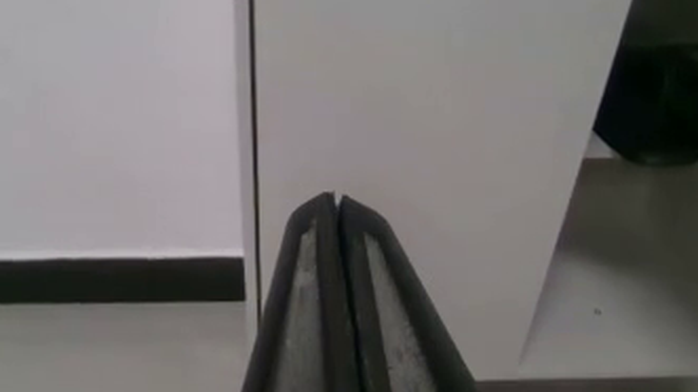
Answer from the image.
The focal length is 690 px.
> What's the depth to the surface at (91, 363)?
about 91.9 centimetres
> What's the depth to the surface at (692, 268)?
about 91.5 centimetres
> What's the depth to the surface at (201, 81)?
about 85.4 centimetres
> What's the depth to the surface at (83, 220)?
about 94.4 centimetres
